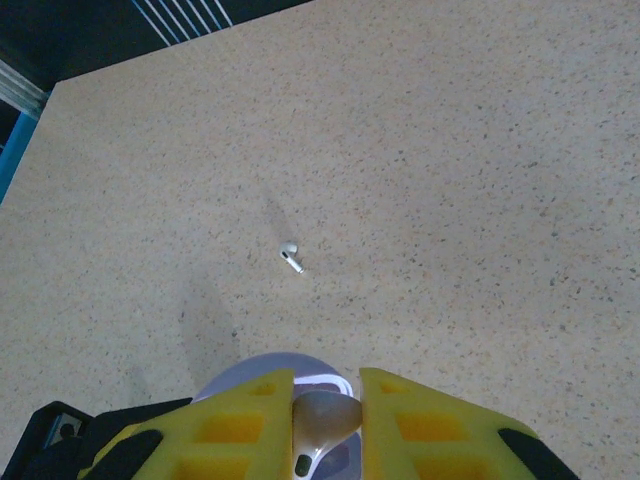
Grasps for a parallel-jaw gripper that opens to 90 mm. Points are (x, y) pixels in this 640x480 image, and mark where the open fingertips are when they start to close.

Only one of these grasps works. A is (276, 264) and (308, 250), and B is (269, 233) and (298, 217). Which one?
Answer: A

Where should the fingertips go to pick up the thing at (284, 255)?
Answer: [[275, 266], [309, 251]]

